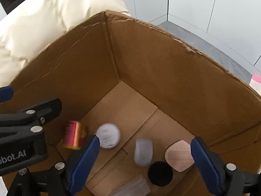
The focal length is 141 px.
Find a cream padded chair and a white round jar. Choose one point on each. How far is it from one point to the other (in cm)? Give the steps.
Cream padded chair: pixel (40, 15), depth ≈ 23.1 cm
White round jar: pixel (108, 135), depth ≈ 26.2 cm
Gap across the image ≈ 33.9 cm
Depth gap = 26.2 - 23.1 = 3.1 cm
Distance = sqrt(gap across the image^2 + depth gap^2) = sqrt(33.9^2 + 3.1^2) = 34.0 cm
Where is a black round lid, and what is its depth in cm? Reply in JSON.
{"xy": [160, 173], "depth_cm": 27.1}
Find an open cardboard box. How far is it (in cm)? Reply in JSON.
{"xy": [166, 65], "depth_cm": 20.5}
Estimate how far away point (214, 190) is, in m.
0.07
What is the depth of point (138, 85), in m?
0.33
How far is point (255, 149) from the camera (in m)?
0.11
